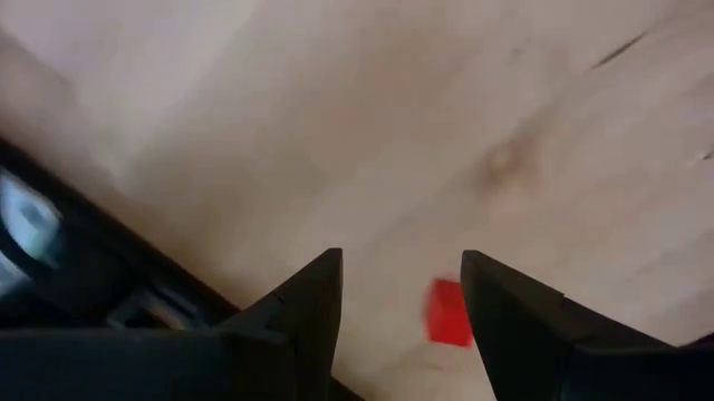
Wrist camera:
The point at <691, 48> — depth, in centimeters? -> 18.9 centimeters.
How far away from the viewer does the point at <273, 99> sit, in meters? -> 0.203 meters.
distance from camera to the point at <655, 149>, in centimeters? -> 21.2 centimeters.
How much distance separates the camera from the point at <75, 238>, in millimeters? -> 234 millimeters.
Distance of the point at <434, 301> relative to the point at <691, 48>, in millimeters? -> 205 millimeters.
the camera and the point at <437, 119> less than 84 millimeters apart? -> No.
